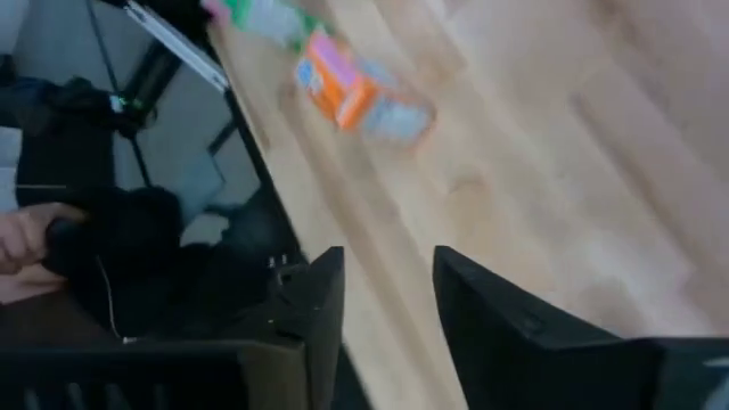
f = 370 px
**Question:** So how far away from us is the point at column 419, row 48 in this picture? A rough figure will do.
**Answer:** 36 centimeters.

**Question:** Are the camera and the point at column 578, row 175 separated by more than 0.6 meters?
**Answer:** No.

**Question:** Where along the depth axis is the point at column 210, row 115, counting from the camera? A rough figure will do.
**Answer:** 57 centimeters.

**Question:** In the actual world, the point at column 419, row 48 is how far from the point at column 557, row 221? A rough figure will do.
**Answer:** 21 centimeters.

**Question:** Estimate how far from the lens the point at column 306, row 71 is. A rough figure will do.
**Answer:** 28 centimeters.

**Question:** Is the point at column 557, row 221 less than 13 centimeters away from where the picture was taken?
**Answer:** No.

